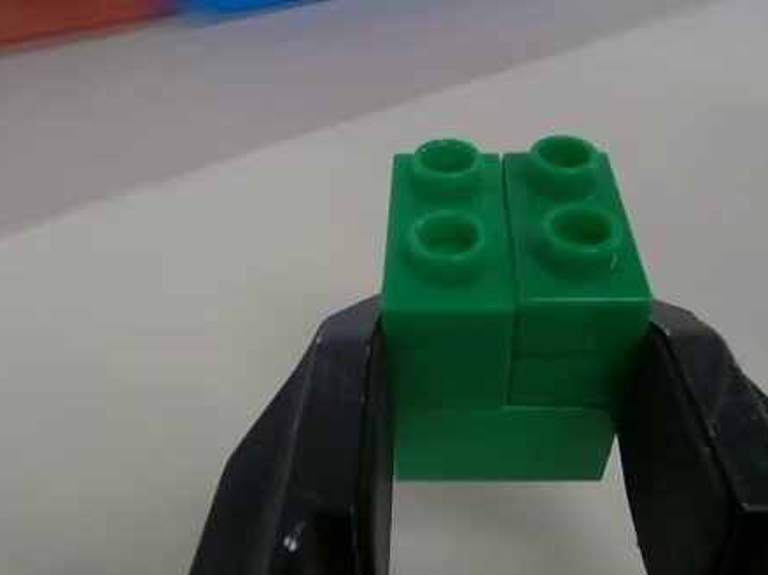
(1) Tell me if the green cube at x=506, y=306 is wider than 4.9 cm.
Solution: No.
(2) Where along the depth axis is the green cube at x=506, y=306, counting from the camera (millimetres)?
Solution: It's roughly 80 mm from the lens.
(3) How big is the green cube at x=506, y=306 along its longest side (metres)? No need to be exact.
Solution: About 0.05 m.
